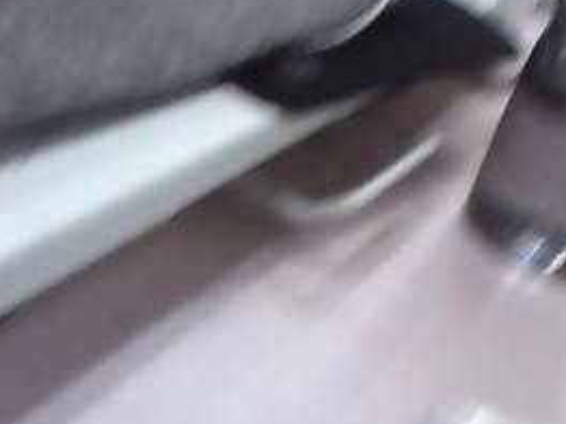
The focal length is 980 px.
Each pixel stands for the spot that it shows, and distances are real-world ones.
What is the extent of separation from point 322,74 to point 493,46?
129 millimetres

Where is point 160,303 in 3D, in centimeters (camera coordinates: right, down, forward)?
(-4.0, 3.1, 33.5)

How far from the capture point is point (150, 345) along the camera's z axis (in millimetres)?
316

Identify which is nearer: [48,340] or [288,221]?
[48,340]

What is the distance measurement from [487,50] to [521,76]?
5.5 centimetres

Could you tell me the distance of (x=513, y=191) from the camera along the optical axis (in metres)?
0.408

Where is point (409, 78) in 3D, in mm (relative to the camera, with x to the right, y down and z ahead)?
(52, -54, 396)

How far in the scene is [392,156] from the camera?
468mm

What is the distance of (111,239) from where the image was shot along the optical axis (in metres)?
0.286

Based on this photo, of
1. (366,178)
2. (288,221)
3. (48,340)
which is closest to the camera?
(48,340)

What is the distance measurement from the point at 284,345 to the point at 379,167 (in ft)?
0.476

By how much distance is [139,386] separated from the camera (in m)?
0.301

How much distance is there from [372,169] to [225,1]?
0.125 metres

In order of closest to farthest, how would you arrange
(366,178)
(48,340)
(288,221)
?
(48,340)
(288,221)
(366,178)

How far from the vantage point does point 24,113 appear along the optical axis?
277mm

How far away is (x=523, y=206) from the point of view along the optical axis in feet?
1.338

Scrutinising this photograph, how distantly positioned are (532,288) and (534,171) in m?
0.049

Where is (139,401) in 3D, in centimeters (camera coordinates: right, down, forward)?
(-4.2, 5.6, 29.6)

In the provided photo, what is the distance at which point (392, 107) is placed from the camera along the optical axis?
520 millimetres

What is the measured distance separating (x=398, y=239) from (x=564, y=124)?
0.273ft

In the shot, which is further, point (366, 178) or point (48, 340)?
point (366, 178)

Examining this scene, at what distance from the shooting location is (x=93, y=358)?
306mm
